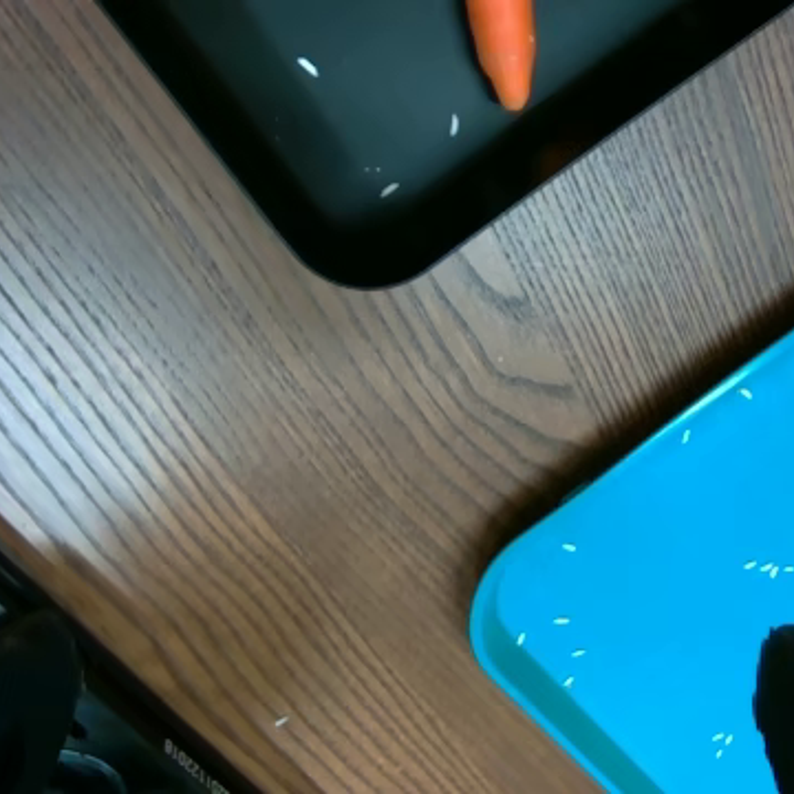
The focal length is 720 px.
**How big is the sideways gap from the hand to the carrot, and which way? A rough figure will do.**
Best guess: 23 mm right.

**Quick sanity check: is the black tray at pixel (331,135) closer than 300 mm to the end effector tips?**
Yes.

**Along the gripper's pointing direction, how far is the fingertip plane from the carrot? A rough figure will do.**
144 mm along the approach axis.

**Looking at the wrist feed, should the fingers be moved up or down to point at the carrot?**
Move the hand up.

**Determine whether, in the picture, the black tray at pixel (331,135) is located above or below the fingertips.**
In the picture, the black tray at pixel (331,135) is above the fingertips.

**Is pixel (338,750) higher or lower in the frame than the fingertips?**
Pixel (338,750) is lower in the frame.

